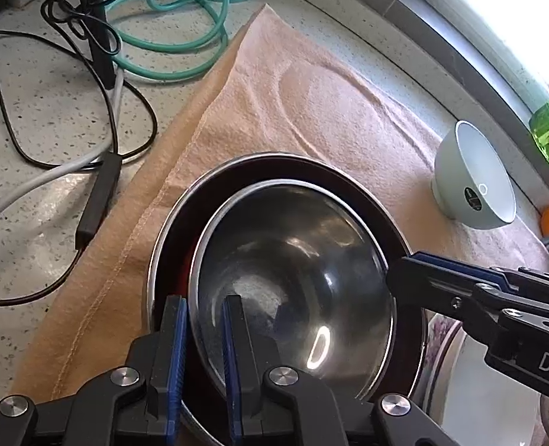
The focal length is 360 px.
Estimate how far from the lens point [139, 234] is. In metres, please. It's 0.187 metres away.
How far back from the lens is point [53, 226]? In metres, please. Roughly 0.200 metres.
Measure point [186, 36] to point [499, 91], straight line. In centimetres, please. That's roughly 49.2 centimetres.
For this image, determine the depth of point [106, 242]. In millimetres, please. Maybe 178 millimetres.
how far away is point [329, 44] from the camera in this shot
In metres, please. Estimated at 0.432 metres.
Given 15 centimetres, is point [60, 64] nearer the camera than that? No
